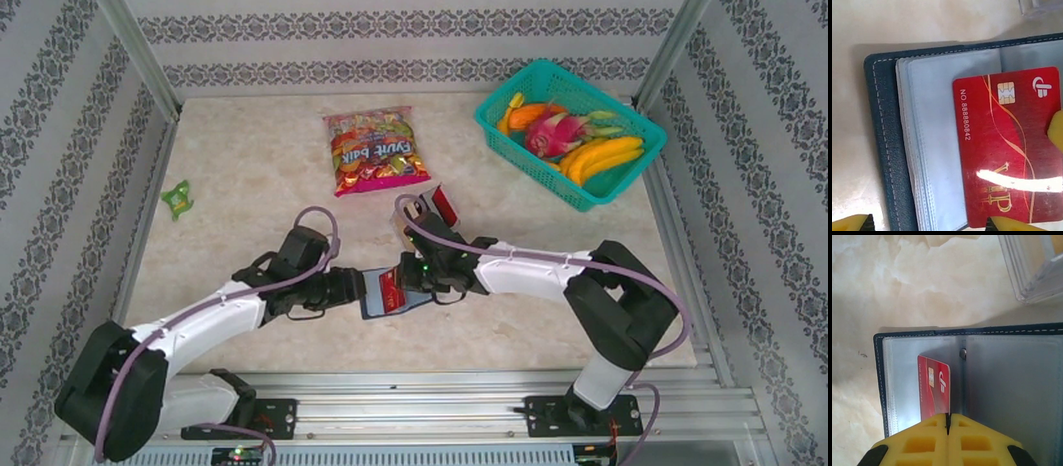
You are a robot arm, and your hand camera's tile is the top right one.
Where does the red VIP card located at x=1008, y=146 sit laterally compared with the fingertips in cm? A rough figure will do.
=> I'd say 4 cm to the right.
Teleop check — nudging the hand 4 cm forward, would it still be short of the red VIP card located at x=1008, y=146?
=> Yes
